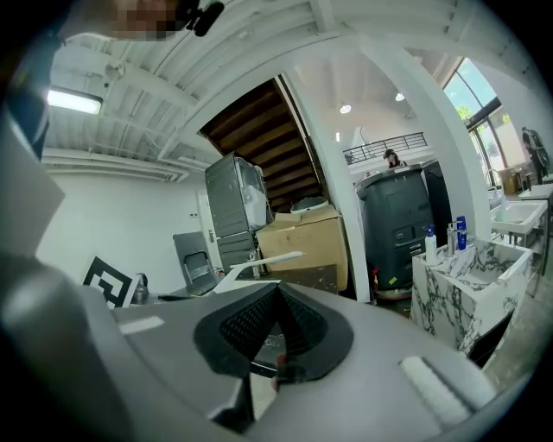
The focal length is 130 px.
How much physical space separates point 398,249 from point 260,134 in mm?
2115

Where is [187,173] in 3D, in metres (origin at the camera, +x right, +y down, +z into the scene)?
(-1.767, -0.901, 2.167)

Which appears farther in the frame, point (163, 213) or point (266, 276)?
point (163, 213)

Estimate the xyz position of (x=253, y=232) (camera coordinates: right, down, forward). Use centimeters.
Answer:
(-23.4, 12.7, 120.6)

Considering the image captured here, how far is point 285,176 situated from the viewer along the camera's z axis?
2352 millimetres

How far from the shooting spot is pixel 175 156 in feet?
5.916

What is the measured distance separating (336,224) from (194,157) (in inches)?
102.85

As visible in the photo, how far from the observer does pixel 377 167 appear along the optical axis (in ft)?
13.484

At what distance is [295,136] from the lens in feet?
5.724

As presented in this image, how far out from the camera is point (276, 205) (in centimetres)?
294.1

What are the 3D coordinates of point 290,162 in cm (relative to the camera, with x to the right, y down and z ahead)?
(20.4, -94.1, 206.0)

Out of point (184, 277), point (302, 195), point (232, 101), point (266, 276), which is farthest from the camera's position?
point (302, 195)

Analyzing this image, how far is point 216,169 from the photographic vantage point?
129.6 cm

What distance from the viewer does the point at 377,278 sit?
83.7 centimetres

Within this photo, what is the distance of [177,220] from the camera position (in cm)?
221.7

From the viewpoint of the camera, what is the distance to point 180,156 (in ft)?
5.766

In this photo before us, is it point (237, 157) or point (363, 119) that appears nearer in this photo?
point (237, 157)

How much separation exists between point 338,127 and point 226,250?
598.2cm

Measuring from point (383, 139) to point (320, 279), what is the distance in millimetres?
6322

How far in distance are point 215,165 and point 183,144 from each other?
1.189 meters

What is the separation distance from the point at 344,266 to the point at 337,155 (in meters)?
0.715

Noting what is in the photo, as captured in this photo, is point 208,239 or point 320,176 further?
point 208,239

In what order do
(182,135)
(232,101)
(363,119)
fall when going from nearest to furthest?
(232,101) → (182,135) → (363,119)
